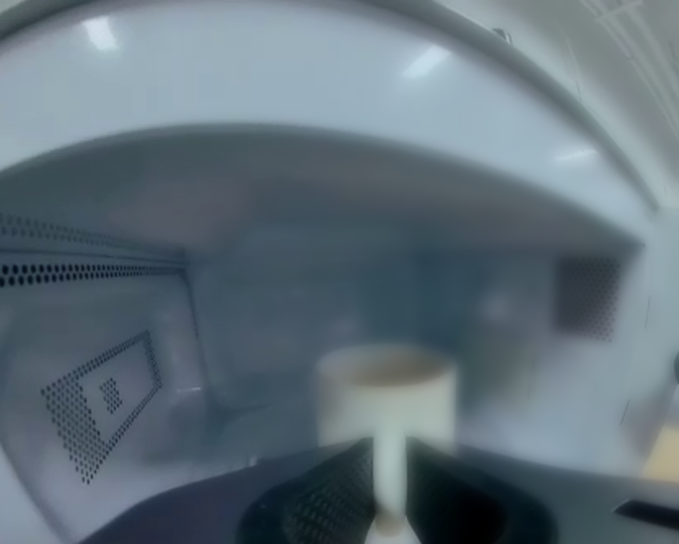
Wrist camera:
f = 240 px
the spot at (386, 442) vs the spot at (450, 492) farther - The spot at (386, 442)
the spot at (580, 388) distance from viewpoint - 0.107 m
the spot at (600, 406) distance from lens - 0.090 m
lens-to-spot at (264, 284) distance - 0.271 m
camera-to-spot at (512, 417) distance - 0.160 m
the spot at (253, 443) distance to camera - 0.186 m
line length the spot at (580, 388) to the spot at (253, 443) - 0.272 m
